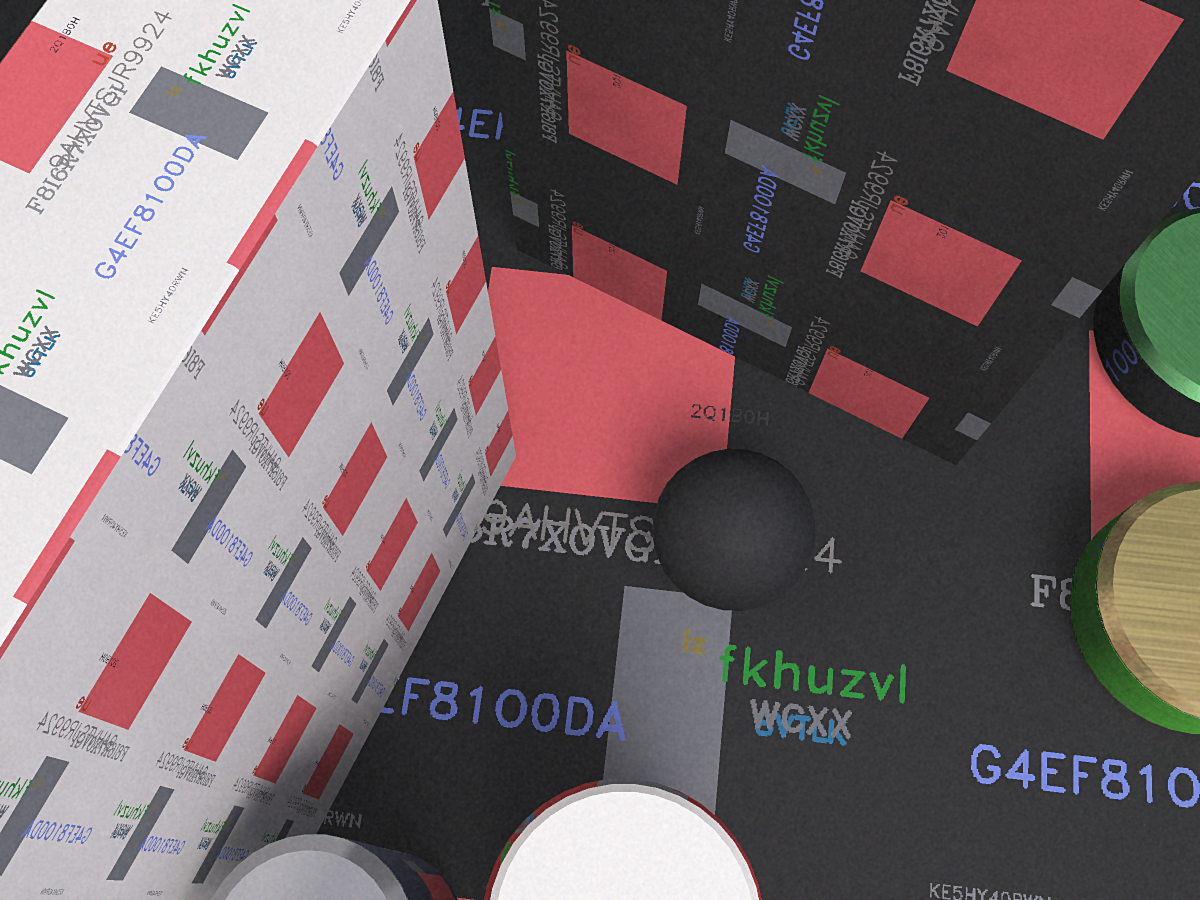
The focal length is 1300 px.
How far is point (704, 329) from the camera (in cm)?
49.9
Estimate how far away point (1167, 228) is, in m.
0.488
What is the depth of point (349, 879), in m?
0.316
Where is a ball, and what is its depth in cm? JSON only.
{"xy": [734, 529], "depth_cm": 42.7}
